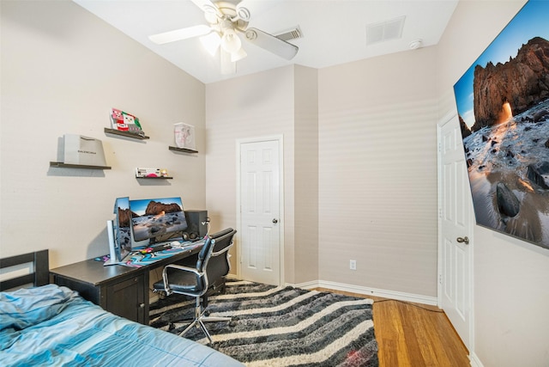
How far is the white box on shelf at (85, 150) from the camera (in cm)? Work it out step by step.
Edges: (63, 148), (104, 151)
Actual size ≈ 34.8 cm
Size in pixels = √((104 − 63)² + (151 − 148)²) = 41 px
Focal length ≈ 220 px
Distance = focal length × actual size / size in pixels = 220 × 34.8 / 41 = 186.7 cm
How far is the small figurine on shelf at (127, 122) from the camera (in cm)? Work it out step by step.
Edges: (112, 108), (145, 135)
Actual size ≈ 44.3 cm
Size in pixels = √((145 − 112)² + (135 − 108)²) = 43 px
Distance = focal length × actual size / size in pixels = 220 × 44.3 / 43 = 226.7 cm
